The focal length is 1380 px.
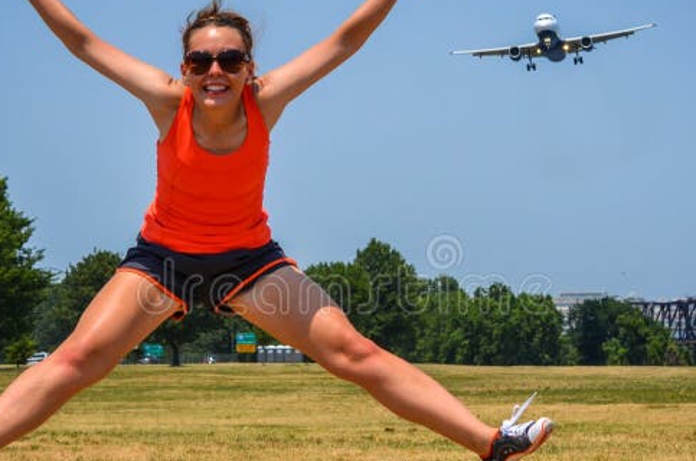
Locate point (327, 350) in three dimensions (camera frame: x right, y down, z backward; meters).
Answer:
(-0.10, 0.59, -6.80)

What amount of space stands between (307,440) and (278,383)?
37.3 metres

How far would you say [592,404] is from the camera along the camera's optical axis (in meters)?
40.5

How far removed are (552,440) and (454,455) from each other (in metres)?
3.65

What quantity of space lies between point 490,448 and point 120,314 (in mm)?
1975

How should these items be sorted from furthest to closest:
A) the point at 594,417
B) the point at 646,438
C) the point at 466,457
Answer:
the point at 594,417 > the point at 646,438 > the point at 466,457

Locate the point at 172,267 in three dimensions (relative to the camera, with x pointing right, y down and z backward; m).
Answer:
(-0.88, 0.18, -6.90)

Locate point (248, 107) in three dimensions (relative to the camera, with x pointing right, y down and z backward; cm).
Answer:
(-48, -60, -674)

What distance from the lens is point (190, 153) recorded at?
21.9 feet

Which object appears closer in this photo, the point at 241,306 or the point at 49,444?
the point at 241,306

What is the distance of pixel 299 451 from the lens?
23336 mm

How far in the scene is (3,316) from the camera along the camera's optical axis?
3109 inches

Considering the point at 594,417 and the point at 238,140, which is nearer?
the point at 238,140

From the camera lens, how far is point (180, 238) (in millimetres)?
6928

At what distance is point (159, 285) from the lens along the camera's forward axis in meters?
6.85

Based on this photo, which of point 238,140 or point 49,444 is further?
point 49,444

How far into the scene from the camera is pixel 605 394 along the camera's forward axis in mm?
48085

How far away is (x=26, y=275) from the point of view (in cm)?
7773

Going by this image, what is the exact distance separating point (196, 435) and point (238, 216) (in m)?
20.9

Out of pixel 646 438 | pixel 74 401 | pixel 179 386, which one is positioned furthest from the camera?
pixel 179 386

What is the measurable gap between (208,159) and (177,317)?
1.00 m

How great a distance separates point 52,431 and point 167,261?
22451mm

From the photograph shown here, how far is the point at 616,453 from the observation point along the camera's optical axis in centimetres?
2256
